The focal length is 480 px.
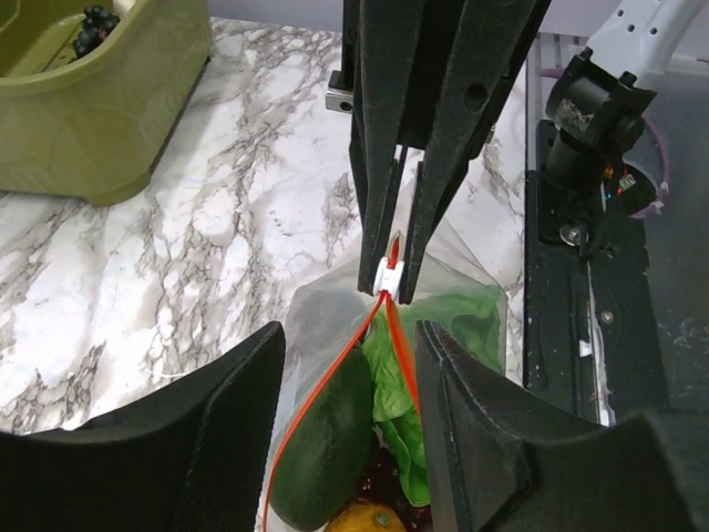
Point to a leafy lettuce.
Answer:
[452,316]

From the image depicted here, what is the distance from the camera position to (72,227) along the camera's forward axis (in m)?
0.52

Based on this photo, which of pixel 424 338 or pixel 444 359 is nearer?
pixel 444 359

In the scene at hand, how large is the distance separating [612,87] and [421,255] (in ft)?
1.16

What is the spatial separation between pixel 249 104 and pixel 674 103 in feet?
1.89

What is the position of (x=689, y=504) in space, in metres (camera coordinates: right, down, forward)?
(0.021, 0.015, 0.029)

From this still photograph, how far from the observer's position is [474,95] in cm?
16.4

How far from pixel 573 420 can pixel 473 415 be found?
16mm

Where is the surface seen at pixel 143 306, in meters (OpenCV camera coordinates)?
(-0.200, 0.039, 0.462)

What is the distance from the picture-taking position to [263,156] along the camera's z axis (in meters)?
0.58

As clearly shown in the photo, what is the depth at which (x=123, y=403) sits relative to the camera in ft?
1.34

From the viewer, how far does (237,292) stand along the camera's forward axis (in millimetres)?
472

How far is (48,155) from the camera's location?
1.502ft

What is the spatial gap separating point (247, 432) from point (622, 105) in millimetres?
453

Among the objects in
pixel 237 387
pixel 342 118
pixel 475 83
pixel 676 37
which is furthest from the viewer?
pixel 342 118

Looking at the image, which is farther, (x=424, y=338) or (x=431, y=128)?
(x=431, y=128)

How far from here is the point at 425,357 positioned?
0.419 feet

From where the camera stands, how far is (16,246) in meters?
0.50
